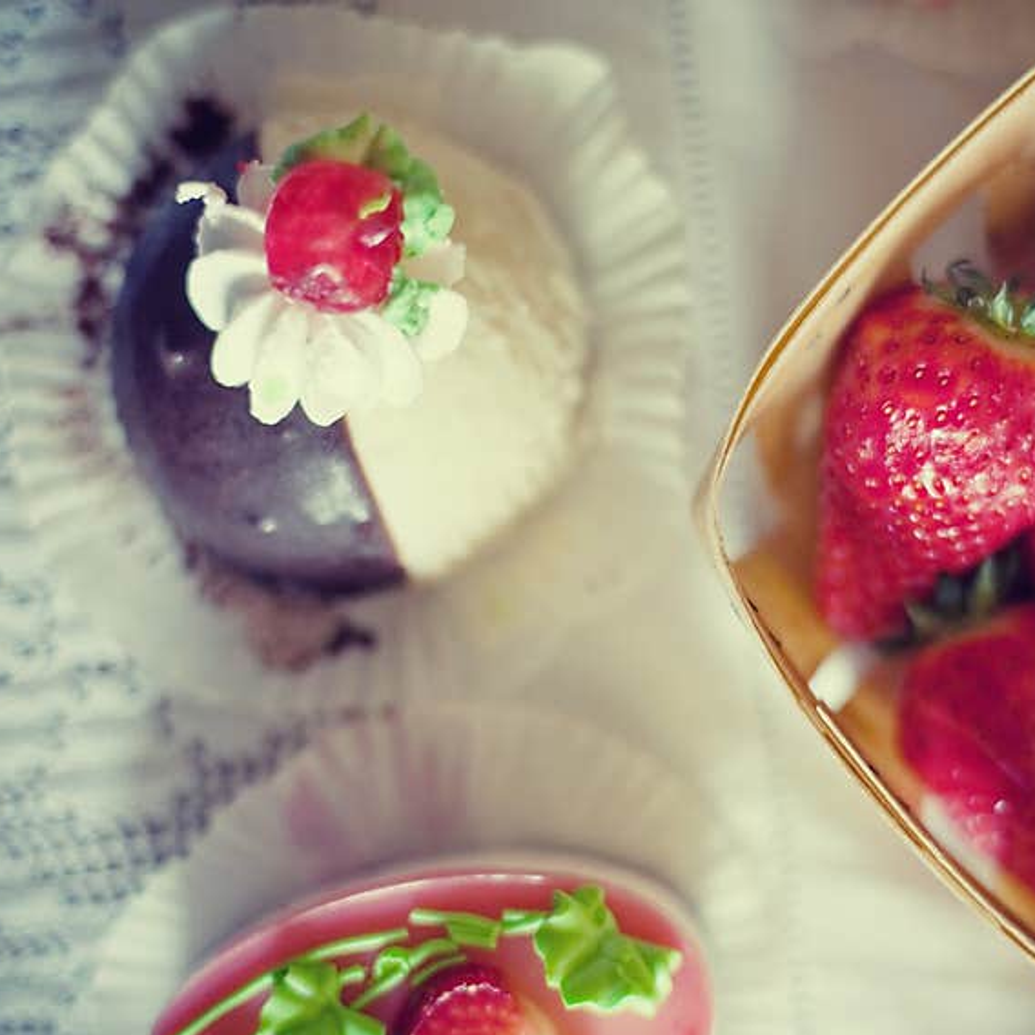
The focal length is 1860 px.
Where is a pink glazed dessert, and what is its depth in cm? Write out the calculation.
Position in the image: (456, 981)
Edge pixels: (161, 1014), (707, 964)
Size in pixels = sqrt((707 - 161)**2 + (1014 - 964)**2) = 548 px
Real size ~ 6.9 cm
Depth = focal length * real size / size in pixels = 1860 * 6.9 / 548 = 23.4 cm
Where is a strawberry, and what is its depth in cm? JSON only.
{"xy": [948, 441], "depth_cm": 21.2}
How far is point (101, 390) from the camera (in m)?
0.25
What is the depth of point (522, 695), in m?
0.25
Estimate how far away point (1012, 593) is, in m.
0.23
